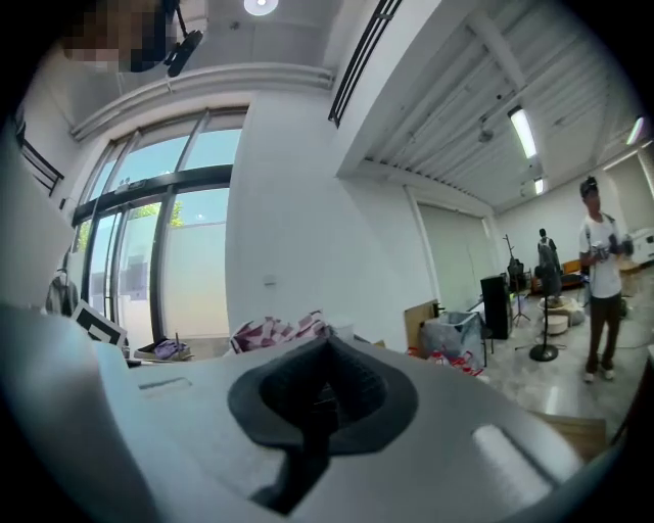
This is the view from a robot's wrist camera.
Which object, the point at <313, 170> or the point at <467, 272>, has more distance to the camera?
The point at <467, 272>.
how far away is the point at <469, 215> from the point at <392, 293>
3.30 metres.
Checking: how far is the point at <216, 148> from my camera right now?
1.68 metres.
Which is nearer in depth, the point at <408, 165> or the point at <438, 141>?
The point at <438, 141>.
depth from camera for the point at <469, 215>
2.83 metres.
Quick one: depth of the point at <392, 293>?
1.54 metres.
